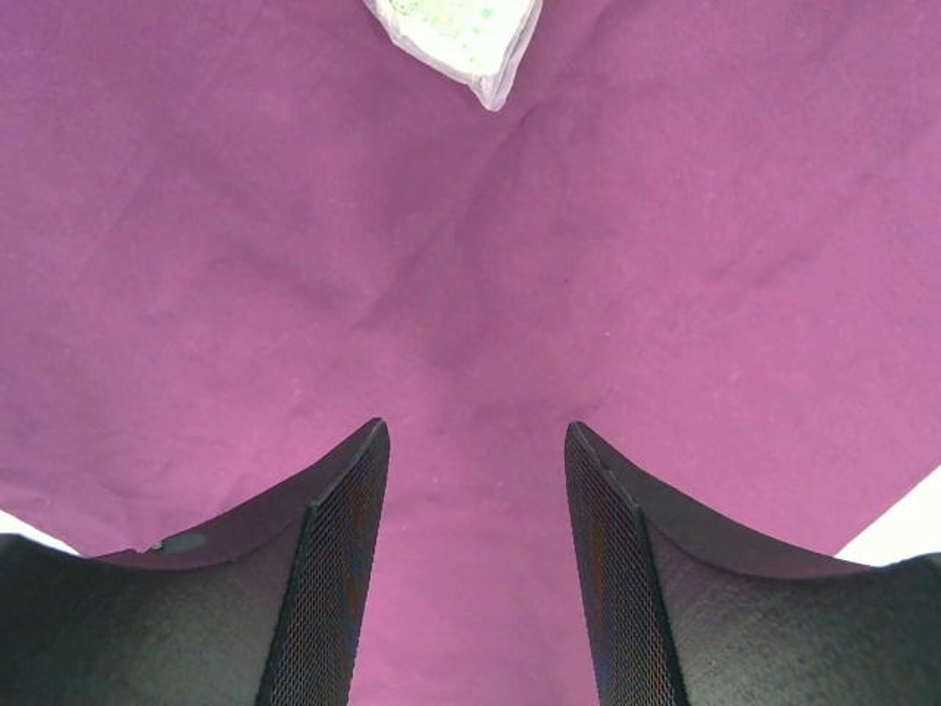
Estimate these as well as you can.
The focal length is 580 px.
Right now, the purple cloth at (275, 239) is 16 centimeters from the gripper tips.
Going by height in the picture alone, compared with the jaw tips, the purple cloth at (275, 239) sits higher.
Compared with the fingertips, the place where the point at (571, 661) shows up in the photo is lower.
